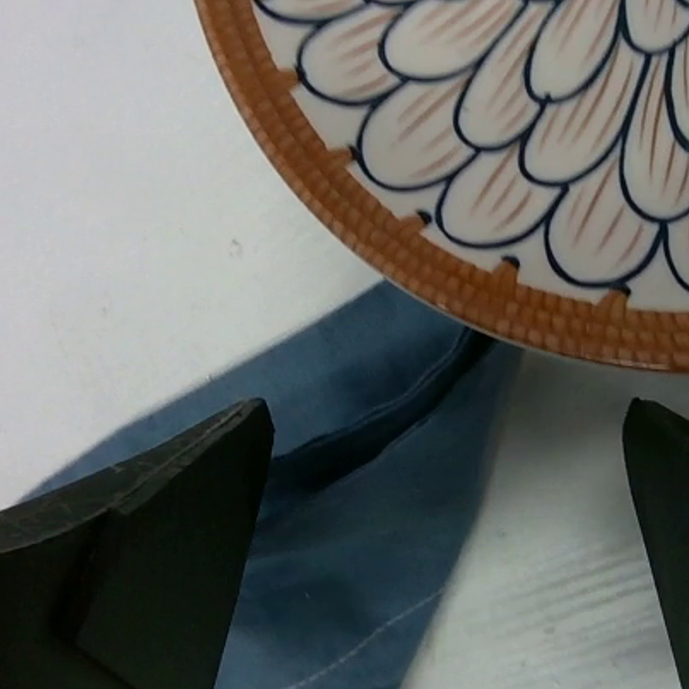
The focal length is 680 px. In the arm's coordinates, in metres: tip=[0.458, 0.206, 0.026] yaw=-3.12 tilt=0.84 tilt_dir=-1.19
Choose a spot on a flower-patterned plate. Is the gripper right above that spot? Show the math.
Flower-patterned plate: pixel (640, 103)
Where the gripper would land: (469, 403)
Error right in the image ~ 0.039 m
Error up in the image ~ 0.066 m
Image right, in the arm's axes = (cos(yaw), sin(yaw)) = (cos(-3.12), sin(-3.12)) = (-1.000, -0.022)
Image up, in the arm's axes = (-sin(yaw), cos(yaw)) = (0.022, -1.000)
Move = error right * image right + error up * image up = 0.039 * (-1.000, -0.022) + 0.066 * (0.022, -1.000) = (-0.038, -0.067) m
Goal = tip + move = (0.458, 0.206) + (-0.038, -0.067) = (0.420, 0.139) m
Distance to move = sqrt((-0.038)**2 + (-0.067)**2) = 0.077 m
Lined up (within 0.02 m)? 0.077 >= 0.02, so no
